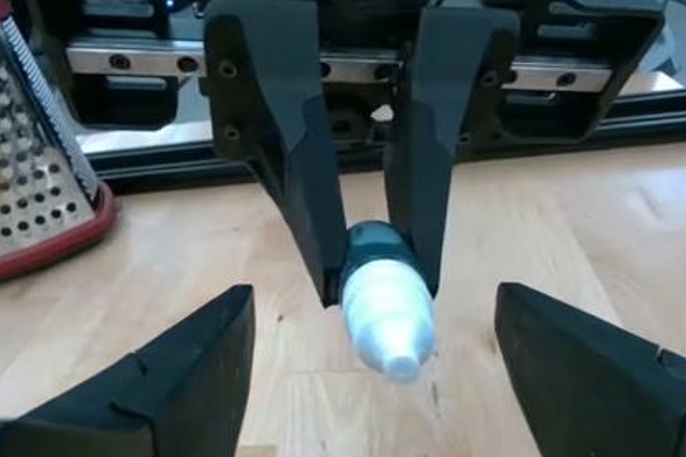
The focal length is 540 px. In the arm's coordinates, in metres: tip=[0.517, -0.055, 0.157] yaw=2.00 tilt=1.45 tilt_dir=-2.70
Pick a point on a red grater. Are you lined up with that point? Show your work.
Red grater: at (7, 202)
Spot straight below the gripper: (373, 301)
Error right in the image ≈ -0.267 m
Error up in the image ≈ 0.276 m
Image right, in the arm's axes = (cos(yaw), sin(yaw)) = (cos(2.00), sin(2.00)) = (-0.416, 0.909)
Image up, in the arm's axes = (-sin(yaw), cos(yaw)) = (-0.909, -0.416)
Move = error right × image right + error up × image up = -0.267 × (-0.416, 0.909) + 0.276 × (-0.909, -0.416) = (-0.140, -0.358) m
Target = tip + move = (0.517, -0.055) + (-0.140, -0.358) = (0.377, -0.413) m
Length of the move = √((-0.140)² + (-0.358)²) = 0.384 m
Lined up (within 0.02 m)? 0.384 ≥ 0.02, so no
